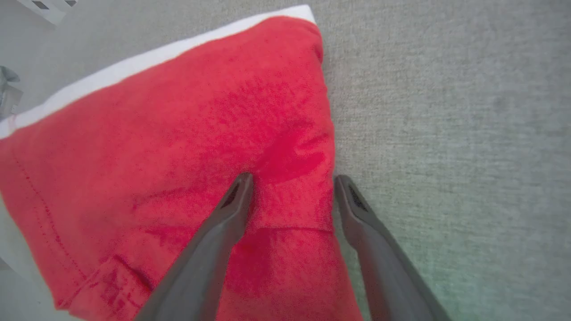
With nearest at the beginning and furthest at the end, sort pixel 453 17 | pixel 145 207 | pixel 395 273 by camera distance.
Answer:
pixel 395 273, pixel 453 17, pixel 145 207

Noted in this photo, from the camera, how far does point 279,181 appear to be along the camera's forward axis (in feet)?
0.347

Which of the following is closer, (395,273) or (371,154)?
(395,273)

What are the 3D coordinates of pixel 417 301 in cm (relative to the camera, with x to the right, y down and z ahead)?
(3.2, 3.5, 5.3)

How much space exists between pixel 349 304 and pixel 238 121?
0.319 ft

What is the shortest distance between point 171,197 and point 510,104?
6.37 inches

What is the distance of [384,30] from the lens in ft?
0.351

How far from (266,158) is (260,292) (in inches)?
2.49

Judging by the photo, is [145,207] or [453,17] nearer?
[453,17]

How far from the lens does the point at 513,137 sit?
0.079 metres

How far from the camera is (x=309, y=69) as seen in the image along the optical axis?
0.105m

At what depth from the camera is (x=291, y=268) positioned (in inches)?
3.82

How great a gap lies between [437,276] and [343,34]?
0.119m

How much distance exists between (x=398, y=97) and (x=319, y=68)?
0.039 m

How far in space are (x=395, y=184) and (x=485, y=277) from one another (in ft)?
0.144

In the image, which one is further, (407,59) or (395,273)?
(407,59)

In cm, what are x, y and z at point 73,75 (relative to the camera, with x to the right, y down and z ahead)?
(-24.8, -9.9, 24.6)

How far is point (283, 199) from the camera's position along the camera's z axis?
10.3cm

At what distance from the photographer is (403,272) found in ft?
0.198

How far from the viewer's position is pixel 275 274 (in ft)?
0.326

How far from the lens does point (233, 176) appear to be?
117 millimetres

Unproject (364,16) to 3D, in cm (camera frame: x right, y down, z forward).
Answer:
(4.0, -7.4, 11.3)

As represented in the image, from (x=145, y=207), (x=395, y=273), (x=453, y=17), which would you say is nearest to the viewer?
(x=395, y=273)
